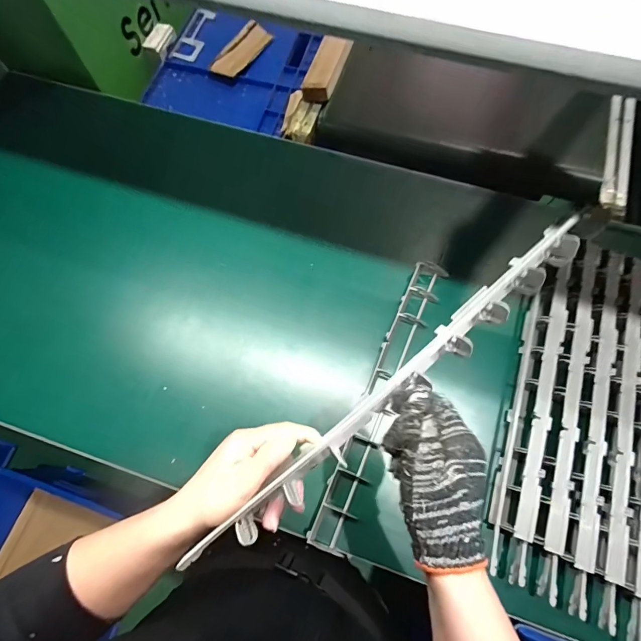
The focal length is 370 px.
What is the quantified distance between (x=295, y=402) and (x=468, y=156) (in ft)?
1.78

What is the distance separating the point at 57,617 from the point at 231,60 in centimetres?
93.5

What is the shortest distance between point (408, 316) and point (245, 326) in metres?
0.24

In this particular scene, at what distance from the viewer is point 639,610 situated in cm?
41.5

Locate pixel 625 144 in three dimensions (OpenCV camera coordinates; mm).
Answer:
(531, -306, 646)

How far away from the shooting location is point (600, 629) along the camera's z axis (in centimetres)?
42.0

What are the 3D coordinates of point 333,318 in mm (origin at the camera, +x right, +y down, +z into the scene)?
(19, -3, 562)

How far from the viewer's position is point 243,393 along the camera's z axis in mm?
532

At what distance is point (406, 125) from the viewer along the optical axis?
29.24 inches

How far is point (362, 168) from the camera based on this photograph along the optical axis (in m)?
0.69

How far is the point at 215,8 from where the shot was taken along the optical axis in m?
0.88

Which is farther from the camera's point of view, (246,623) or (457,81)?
(457,81)

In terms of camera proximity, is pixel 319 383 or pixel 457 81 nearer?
pixel 319 383

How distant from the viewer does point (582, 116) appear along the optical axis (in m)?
0.71

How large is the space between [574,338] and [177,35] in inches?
40.26

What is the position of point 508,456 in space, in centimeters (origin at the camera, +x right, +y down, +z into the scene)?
(24.1, 17.5, 47.7)

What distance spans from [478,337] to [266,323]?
1.091ft

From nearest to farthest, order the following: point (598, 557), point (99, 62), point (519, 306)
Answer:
point (598, 557) < point (519, 306) < point (99, 62)

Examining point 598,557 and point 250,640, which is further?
point 598,557

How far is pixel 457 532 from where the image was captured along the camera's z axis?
0.25 metres

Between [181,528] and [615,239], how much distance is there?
671mm

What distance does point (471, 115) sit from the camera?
26.81 inches

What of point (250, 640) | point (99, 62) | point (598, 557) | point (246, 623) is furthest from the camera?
point (99, 62)
